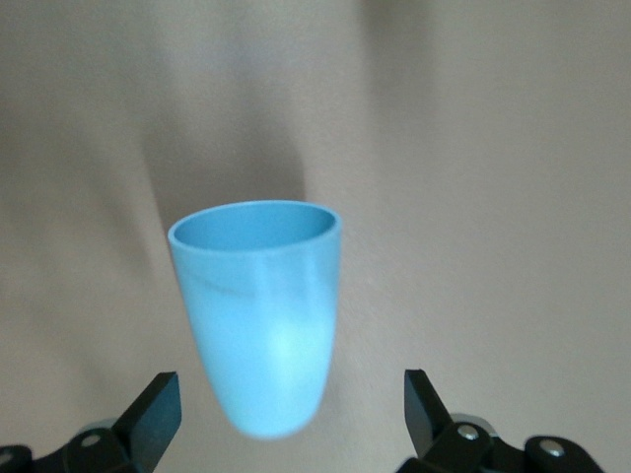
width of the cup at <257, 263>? 2.6 inches
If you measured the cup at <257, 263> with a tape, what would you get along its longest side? 4.4 inches
